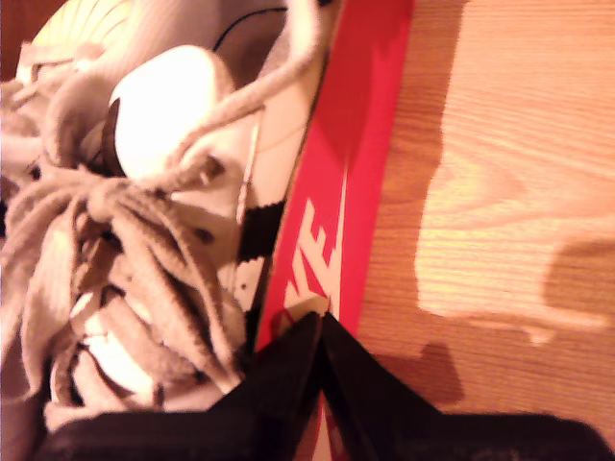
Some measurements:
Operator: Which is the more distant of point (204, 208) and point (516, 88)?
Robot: Point (516, 88) is farther.
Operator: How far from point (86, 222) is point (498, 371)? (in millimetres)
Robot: I get 147 mm.
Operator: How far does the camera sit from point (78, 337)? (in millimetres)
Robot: Maybe 112 mm.
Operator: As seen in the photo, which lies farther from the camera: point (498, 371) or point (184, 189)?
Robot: That's point (498, 371).
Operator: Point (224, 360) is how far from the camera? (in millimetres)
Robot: Estimated at 97 mm.
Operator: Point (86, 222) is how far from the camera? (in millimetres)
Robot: Point (86, 222) sits about 108 mm away.
